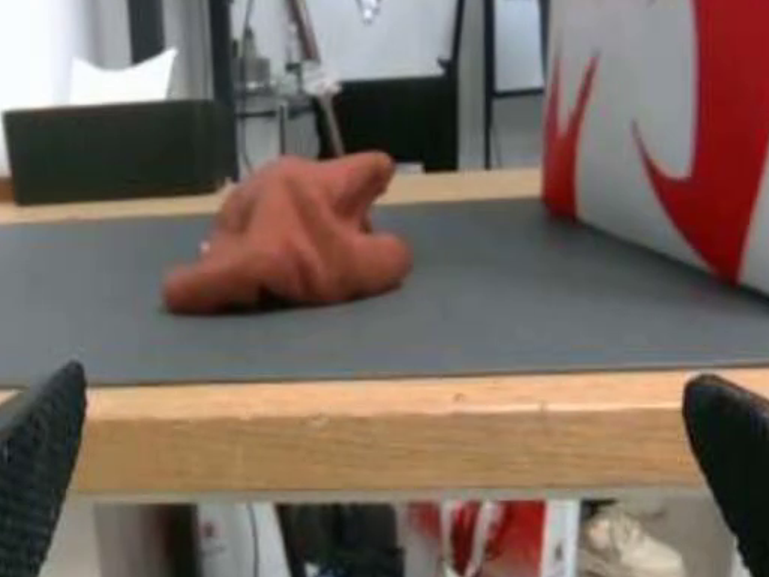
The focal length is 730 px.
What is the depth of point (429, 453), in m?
0.240
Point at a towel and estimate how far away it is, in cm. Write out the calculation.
Pixel: (293, 236)
Edge pixels: (278, 160), (289, 306)
Apparent size = sqrt((289 - 278)**2 + (306 - 160)**2) = 146 px
Real size ~ 7.3 cm
Depth = focal length * real size / apparent size = 730 * 7.3 / 146 = 36.5 cm
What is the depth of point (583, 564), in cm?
154.7
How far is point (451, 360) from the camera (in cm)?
27.0
